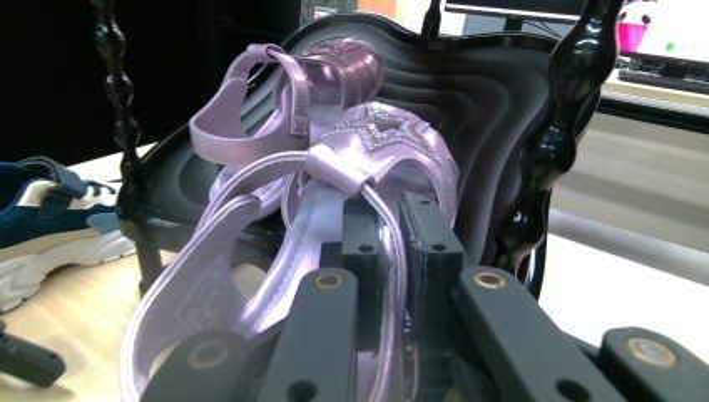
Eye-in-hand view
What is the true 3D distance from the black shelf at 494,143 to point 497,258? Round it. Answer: Close to 14 cm.
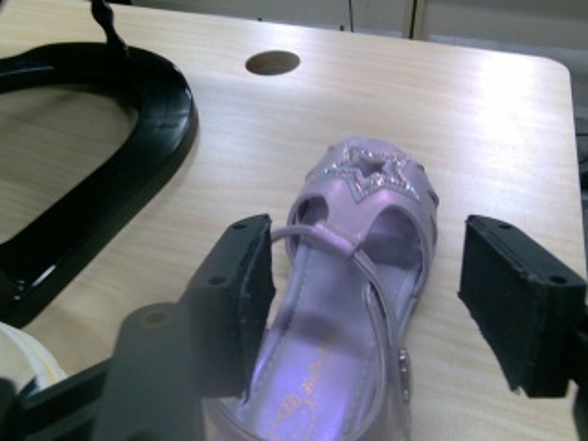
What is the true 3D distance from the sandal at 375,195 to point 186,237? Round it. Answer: Close to 11 cm.
